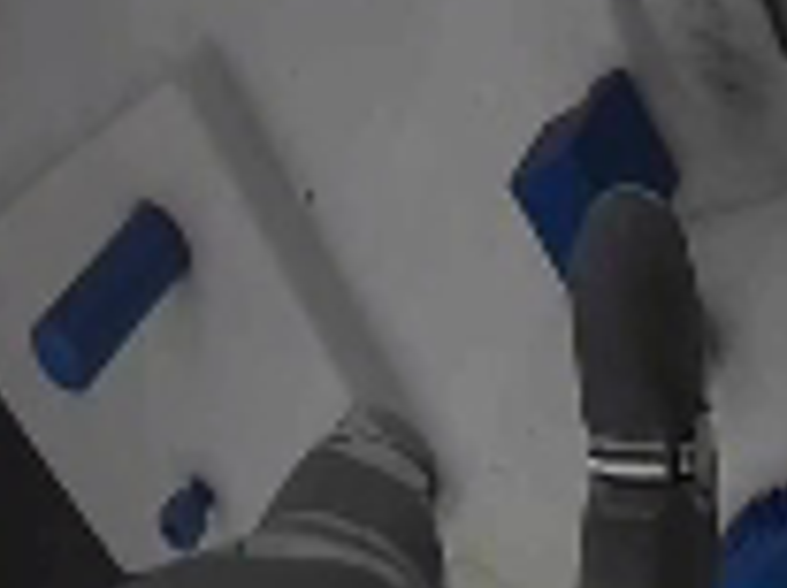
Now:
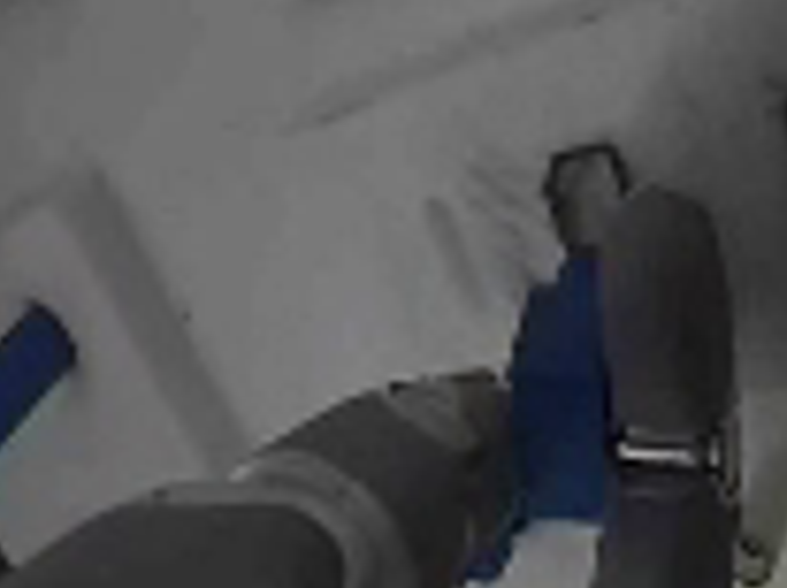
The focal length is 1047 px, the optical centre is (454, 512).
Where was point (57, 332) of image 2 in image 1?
[169, 230]
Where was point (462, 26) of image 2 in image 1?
out of view
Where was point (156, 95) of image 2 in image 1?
out of view
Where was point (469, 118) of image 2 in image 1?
out of view
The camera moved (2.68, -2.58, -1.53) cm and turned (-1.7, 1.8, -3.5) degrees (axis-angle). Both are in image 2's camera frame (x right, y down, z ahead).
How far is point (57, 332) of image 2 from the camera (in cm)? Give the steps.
Same point in image 1: (169, 230)
Lens distortion: too large to triangulate
Estimated depth ≈ 23.1 cm
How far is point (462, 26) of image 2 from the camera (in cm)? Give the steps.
Same point in image 1: out of view, so can't triangulate
Estimated depth ≈ 14.7 cm
